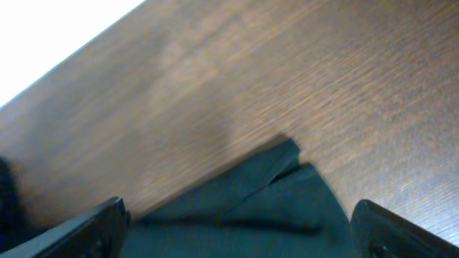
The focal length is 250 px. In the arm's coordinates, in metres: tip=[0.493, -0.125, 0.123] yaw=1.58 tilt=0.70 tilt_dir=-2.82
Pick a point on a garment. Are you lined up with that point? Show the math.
Garment: at (264, 212)
Going straight down, the gripper lands at: (276, 193)
Gap right in the picture ≈ -0.011 m
Gap up in the picture ≈ -0.017 m
Picture right, in the arm's axes = (cos(yaw), sin(yaw)) = (cos(1.58), sin(1.58)) = (-0.009, 1.000)
Picture up, in the arm's axes = (-sin(yaw), cos(yaw)) = (-1.000, -0.009)
Move = gap right * picture right + gap up * picture up = -0.011 * (-0.009, 1.000) + (-0.017) * (-1.000, -0.009) = (0.017, -0.011) m
New position = tip + move = (0.493, -0.125) + (0.017, -0.011) = (0.510, -0.136) m
Length of the move = sqrt(0.017^2 + (-0.011)^2) = 0.02025 m
Lined up (within 0.02 m)? 0.02025 >= 0.02, so no
